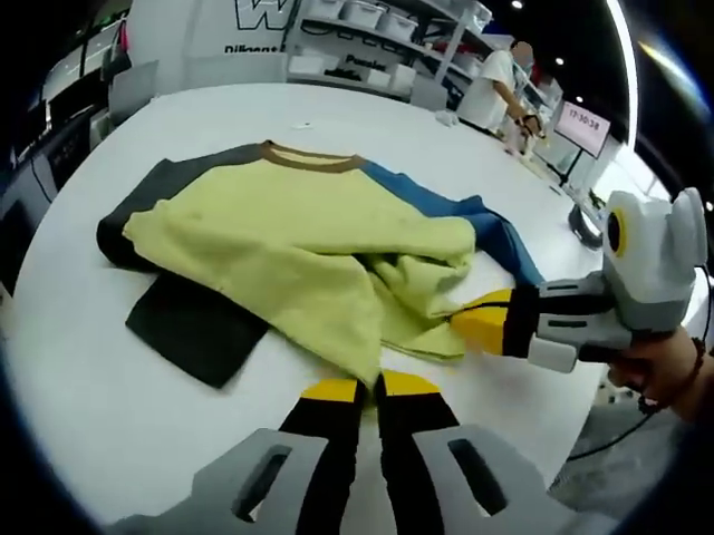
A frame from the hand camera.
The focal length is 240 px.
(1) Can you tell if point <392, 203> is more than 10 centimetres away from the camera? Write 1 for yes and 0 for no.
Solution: 1
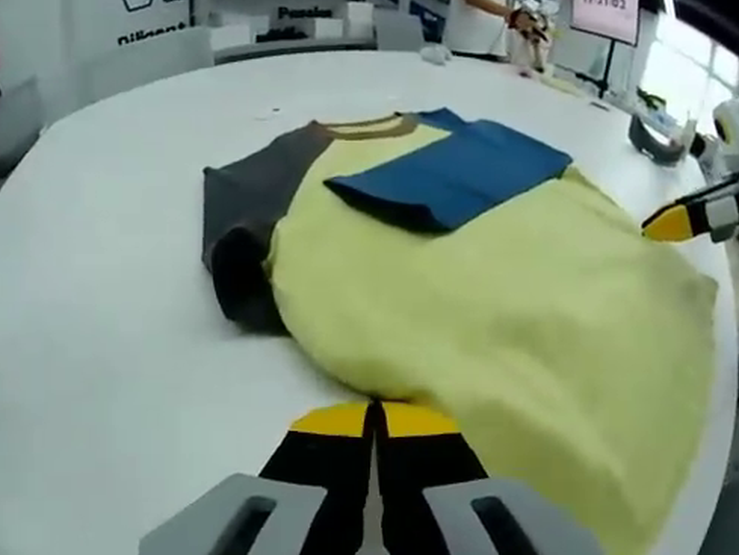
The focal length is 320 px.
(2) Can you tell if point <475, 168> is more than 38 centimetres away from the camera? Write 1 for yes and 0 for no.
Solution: 0
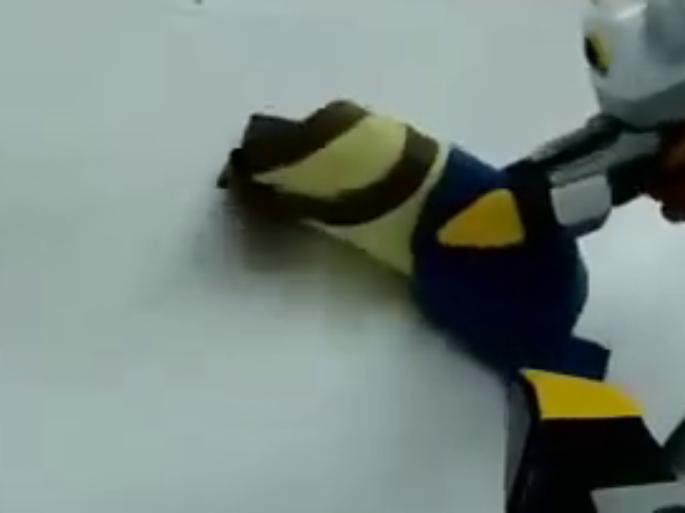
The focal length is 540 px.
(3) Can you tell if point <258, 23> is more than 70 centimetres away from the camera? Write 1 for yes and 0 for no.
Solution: 0
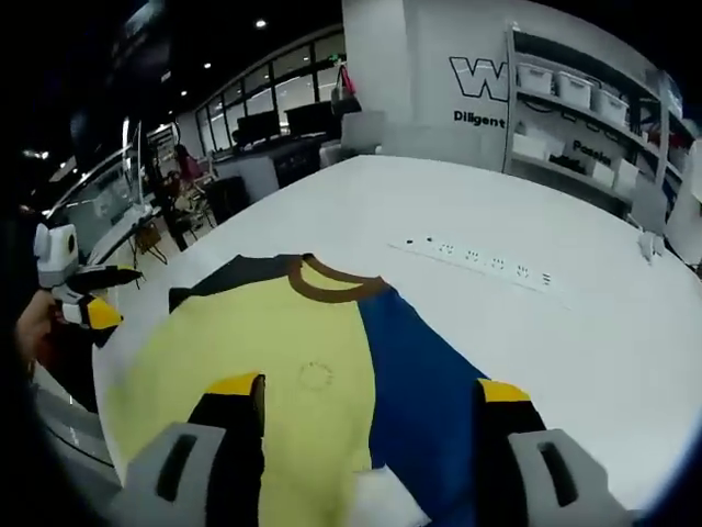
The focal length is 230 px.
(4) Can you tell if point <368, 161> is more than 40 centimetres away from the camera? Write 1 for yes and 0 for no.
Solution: 1
